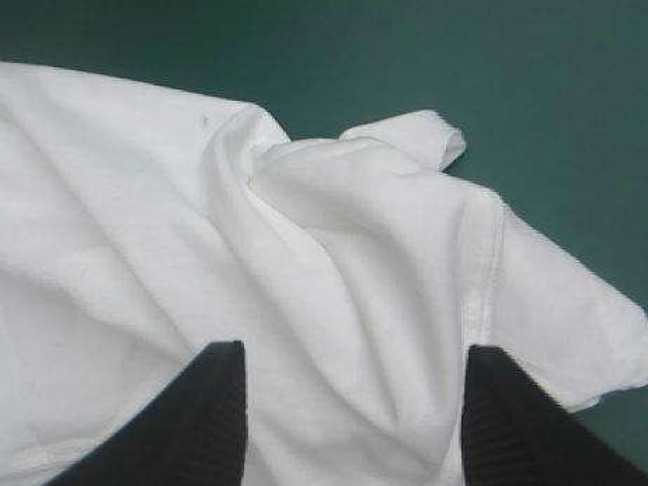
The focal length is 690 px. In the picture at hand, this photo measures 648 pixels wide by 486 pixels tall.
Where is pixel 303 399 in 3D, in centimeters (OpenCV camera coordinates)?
(-0.7, 5.6, 25.3)

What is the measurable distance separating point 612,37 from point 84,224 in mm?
230

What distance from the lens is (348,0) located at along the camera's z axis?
298mm

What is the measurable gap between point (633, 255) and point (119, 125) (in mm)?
219

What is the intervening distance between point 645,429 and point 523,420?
207 mm

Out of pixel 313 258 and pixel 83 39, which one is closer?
pixel 313 258

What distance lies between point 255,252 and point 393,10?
0.124 m

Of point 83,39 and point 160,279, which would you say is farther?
point 83,39

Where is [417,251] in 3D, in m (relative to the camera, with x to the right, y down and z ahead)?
(0.032, 0.003, 0.235)

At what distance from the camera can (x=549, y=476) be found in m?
0.079

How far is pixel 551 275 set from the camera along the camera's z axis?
261 mm

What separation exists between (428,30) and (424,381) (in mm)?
149

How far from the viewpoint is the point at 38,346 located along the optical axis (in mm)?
317

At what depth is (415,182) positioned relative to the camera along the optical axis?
0.239 m

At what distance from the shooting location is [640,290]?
0.270 meters

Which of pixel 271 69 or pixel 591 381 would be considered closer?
pixel 591 381

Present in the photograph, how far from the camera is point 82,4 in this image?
0.325 metres

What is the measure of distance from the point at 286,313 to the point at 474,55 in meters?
0.134

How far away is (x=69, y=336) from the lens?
0.314 m

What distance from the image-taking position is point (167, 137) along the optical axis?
0.300 m

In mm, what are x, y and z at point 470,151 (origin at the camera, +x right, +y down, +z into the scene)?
(61, -38, 285)
